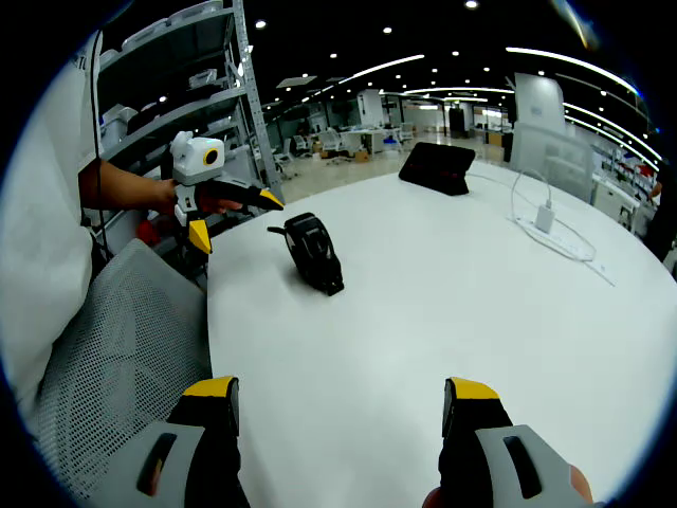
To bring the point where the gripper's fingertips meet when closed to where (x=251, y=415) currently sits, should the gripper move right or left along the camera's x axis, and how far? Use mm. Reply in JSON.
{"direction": "left", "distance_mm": 89}

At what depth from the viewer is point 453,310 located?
0.23 metres

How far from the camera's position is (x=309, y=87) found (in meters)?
4.40

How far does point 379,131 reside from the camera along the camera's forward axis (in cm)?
391.6

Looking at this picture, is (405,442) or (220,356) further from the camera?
(220,356)

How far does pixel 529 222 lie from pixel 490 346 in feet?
1.14

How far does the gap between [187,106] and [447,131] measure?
19.760ft

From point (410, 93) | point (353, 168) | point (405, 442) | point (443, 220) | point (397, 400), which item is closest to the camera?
point (405, 442)

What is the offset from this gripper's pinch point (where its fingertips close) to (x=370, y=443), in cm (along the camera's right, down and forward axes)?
(1.9, 7.7, 1.0)

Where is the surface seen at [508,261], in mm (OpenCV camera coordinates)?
(252, -10, 271)

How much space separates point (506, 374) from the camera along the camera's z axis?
0.15 m

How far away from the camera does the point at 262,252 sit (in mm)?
402

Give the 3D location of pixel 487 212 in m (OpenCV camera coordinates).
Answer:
(0.313, -0.121, 0.398)

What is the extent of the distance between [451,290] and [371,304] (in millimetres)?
101

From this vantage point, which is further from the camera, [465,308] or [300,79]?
[300,79]

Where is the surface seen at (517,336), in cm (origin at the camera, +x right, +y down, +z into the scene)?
(19.1, 7.3, 17.9)

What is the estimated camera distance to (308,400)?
6.89 inches

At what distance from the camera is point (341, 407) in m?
0.17

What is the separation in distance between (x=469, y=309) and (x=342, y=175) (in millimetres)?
3412

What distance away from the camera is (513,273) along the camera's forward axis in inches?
9.87

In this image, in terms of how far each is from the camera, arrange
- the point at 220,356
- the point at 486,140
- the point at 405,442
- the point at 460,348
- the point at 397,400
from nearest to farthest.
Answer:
the point at 405,442
the point at 397,400
the point at 460,348
the point at 220,356
the point at 486,140

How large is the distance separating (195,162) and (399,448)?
394mm

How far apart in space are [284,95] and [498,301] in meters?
6.40

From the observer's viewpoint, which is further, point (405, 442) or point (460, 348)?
point (460, 348)

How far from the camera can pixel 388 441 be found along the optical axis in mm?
135

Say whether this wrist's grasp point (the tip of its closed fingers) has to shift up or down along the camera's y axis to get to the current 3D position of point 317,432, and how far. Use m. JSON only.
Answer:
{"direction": "down", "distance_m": 0.075}

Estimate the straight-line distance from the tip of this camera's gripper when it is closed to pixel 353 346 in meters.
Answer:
0.09
